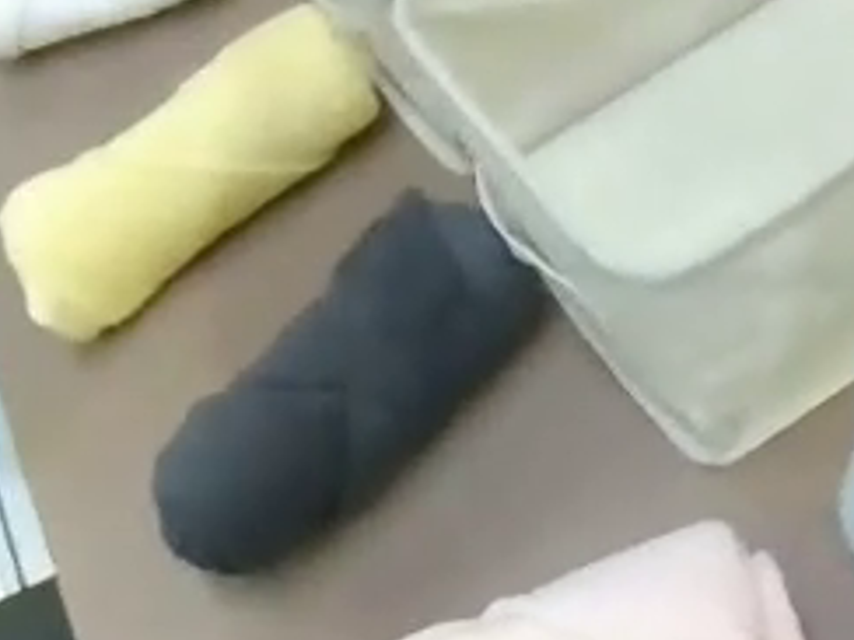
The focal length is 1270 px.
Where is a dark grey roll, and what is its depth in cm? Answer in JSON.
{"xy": [288, 449], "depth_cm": 55.0}
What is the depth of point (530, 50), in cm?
60.5
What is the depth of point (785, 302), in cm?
46.2
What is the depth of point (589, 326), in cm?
57.0
